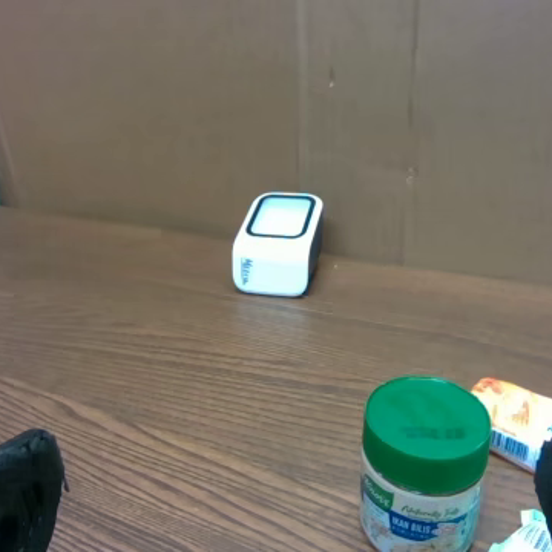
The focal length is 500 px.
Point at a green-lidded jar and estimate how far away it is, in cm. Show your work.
Location: (425, 419)
Edges: (362, 462), (484, 465)
Size in the image = √((484 − 362)² + (465 − 462)²) = 122 px
Actual size ≈ 6.2 cm
Distance from the camera = focal length × actual size ÷ size in the image = 500 × 6.2 ÷ 122 = 25.4 cm
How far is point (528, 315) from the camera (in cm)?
51.6
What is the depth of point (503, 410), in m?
0.350
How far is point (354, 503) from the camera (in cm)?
30.9
